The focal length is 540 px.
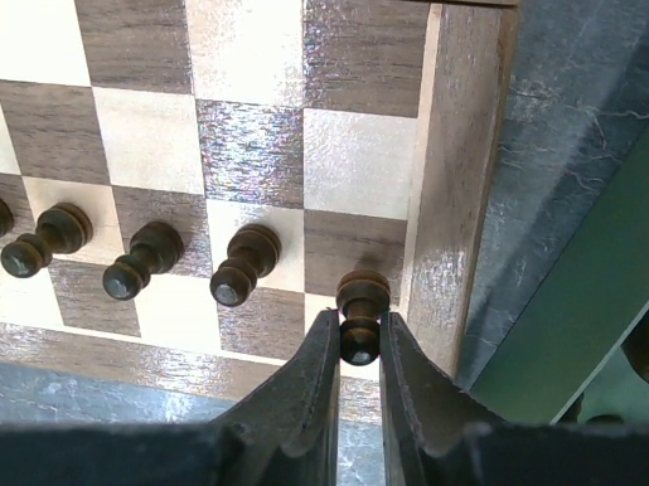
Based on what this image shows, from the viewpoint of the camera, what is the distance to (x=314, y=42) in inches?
5.45

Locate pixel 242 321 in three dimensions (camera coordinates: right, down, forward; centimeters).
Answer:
(-2.7, 2.7, 18.8)

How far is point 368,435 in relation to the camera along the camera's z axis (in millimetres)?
234

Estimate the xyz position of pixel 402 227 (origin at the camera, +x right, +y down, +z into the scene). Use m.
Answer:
(0.023, -0.004, 0.157)

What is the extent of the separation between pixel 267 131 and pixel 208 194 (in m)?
0.029

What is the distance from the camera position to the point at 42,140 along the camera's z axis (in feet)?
0.559

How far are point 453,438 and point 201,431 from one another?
0.137ft

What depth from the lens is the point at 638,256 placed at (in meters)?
0.124

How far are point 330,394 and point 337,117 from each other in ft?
0.264

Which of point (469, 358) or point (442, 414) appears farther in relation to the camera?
point (469, 358)

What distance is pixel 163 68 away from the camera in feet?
0.495

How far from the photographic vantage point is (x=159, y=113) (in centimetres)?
15.8

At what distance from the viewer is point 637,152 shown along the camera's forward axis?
0.488 ft

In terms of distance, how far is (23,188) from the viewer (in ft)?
0.593

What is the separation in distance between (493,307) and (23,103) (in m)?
0.164

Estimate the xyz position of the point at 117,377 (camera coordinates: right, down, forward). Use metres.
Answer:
(-0.079, 0.052, 0.215)

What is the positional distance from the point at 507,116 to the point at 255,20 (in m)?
0.077

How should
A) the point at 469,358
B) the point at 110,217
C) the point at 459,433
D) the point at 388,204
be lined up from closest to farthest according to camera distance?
the point at 459,433 → the point at 388,204 → the point at 110,217 → the point at 469,358

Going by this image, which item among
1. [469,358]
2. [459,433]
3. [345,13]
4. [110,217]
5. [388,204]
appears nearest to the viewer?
[459,433]

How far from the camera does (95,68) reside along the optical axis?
0.510 feet

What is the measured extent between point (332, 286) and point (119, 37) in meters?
0.092

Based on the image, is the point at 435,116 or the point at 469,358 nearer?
the point at 435,116

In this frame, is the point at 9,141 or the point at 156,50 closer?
the point at 156,50
